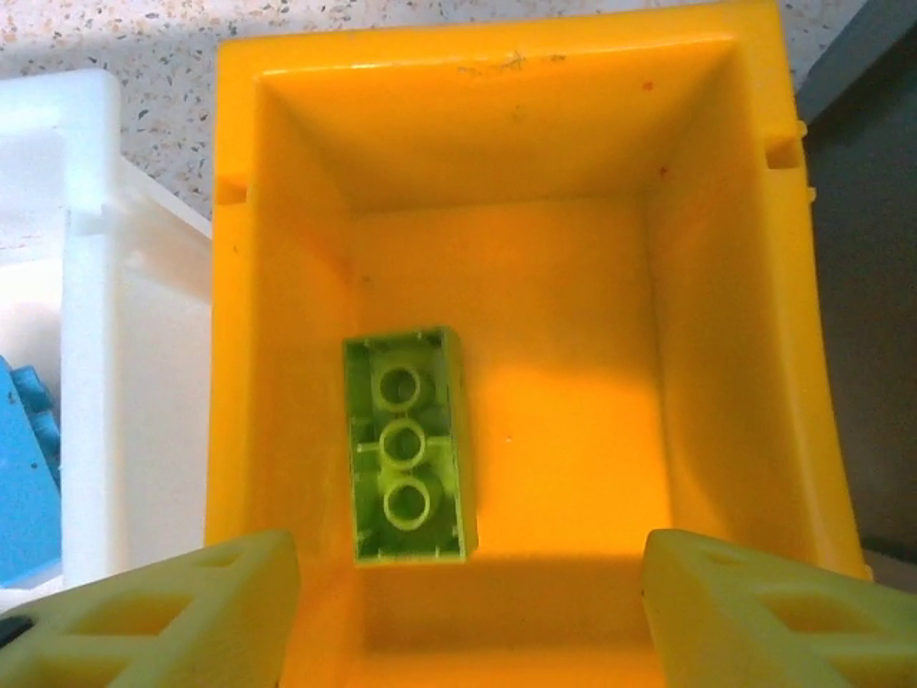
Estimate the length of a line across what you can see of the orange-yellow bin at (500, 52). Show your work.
Actual size ≈ 11.7 cm
Edge pixels: (211, 382), (821, 333)
Size in pixels = √((821 - 211)² + (382 - 333)²) = 612 px
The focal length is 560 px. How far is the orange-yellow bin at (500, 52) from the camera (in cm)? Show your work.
Depth = focal length · actual size / size in pixels = 560 · 11.7 / 612 = 10.7 cm
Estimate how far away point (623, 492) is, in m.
0.173
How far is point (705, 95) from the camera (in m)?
0.128
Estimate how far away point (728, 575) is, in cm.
7.2
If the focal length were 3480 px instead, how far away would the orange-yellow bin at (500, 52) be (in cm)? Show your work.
Depth = focal length · actual size / size in pixels = 3480 · 11.7 / 612 = 66.5 cm
